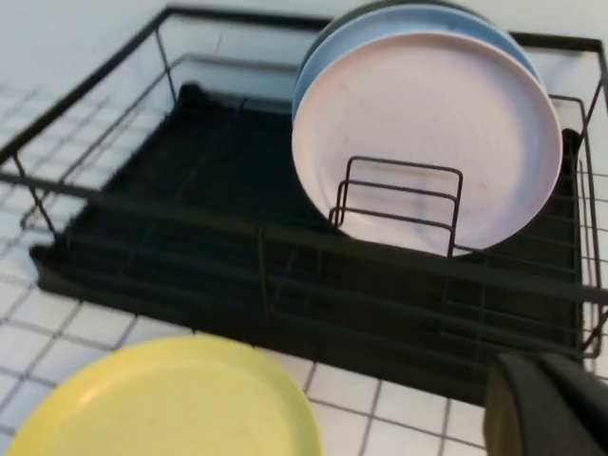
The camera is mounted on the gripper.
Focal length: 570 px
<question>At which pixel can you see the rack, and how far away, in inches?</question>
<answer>(x=191, y=218), 16 inches</answer>
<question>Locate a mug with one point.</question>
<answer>I can't tell, because I don't see any mug.</answer>
